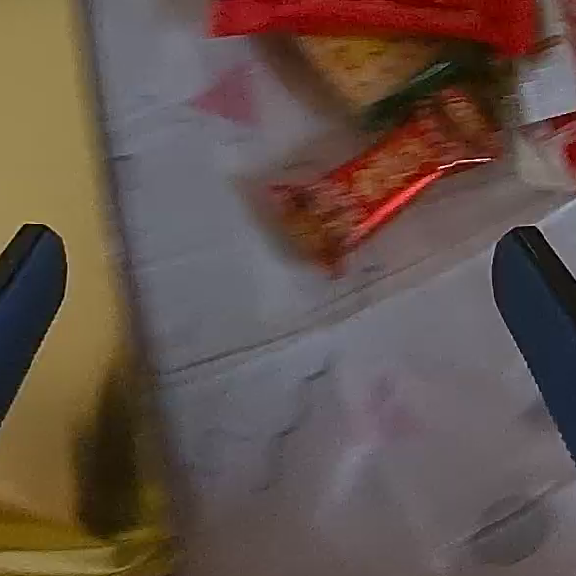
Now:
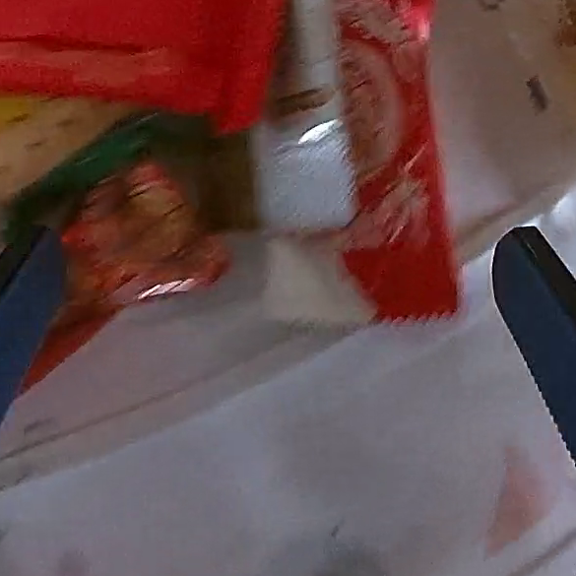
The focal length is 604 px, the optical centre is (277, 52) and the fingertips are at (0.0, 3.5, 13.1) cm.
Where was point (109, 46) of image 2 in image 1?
[446, 6]
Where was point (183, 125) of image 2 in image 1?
[474, 63]
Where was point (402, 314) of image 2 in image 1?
out of view
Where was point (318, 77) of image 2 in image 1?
[555, 32]
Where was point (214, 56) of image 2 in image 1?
[503, 17]
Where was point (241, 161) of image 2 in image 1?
[511, 84]
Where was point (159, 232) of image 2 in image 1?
[463, 127]
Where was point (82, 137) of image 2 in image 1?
[417, 65]
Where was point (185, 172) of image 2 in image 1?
[475, 92]
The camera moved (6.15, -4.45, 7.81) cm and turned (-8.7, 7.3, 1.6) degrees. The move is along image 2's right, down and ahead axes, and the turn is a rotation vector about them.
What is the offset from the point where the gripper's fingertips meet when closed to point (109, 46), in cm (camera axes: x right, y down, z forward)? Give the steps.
In image 1: (446, 6)
Lens distortion: small
Corrected for the turn = (446, 6) rotated by (8.7, -7.3, -1.6) degrees = (366, -89)
Shift in x = 366 - 109 = 257 px
Pixels from centre = 366 - 277 = 89 px
Depth = (focal length * move right - pixels from centre * move ahead) / shift = (604 * 6.15 - 89 * 7.81) / 257 = (3714.6 - 695.09) / 257 = 3019.51 / 257 = 11.7 cm
Right of the camera = (x - centre x) * depth / focal length = (109 - 277) * 11.7 / 604 = -3.3 cm
Down from the camera = (y - centre y) * depth / focal length = (46 - 52) * 11.7 / 604 = -0.1 cm
From the fingertips = (right, down, depth) - fingertips = (-3.3, -0.1, 11.7) - (0.0, 3.5, 13.1) = (-3.3, -3.6, -1.4) cm
Would the fingertips close on that exact spot? no
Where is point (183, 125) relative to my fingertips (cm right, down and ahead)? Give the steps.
In image 1: (474, 63)
Lens distortion: small
Corrected for the turn = (474, 63) rotated by (8.7, -7.3, -1.6) degrees = (392, -33)
Shift in x = 392 - 183 = 209 px
Pixels from centre = 392 - 277 = 115 px
Depth = (focal length * move right - pixels from centre * move ahead) / shift = (604 * 6.15 - 115 * 7.81) / 209 = (3714.6 - 898.15) / 209 = 2816.45 / 209 = 13.5 cm
Right of the camera = (x - centre x) * depth / focal length = (183 - 277) * 13.5 / 604 = -2.1 cm
Down from the camera = (y - centre y) * depth / focal length = (125 - 52) * 13.5 / 604 = 1.6 cm
From the fingertips = (right, down, depth) - fingertips = (-2.1, 1.6, 13.5) - (0.0, 3.5, 13.1) = (-2.1, -1.9, 0.4) cm
Would the fingertips close on that exact spot? maybe
